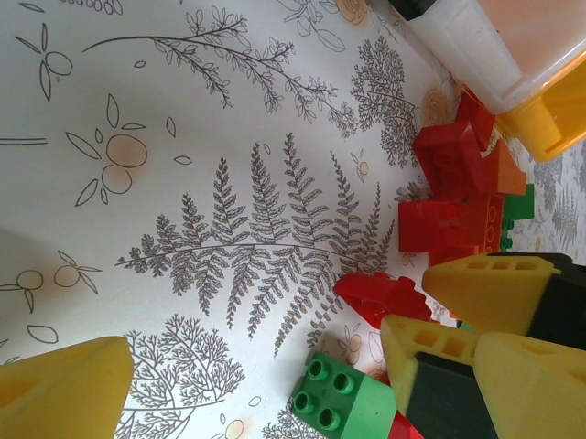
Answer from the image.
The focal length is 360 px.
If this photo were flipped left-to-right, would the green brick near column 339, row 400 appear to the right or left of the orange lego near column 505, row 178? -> Right
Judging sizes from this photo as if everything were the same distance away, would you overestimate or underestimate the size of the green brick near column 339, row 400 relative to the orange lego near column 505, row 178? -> Overestimate
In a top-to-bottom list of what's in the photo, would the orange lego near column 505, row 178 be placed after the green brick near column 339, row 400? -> No
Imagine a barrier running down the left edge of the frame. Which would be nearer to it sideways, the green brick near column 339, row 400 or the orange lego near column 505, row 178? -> The green brick
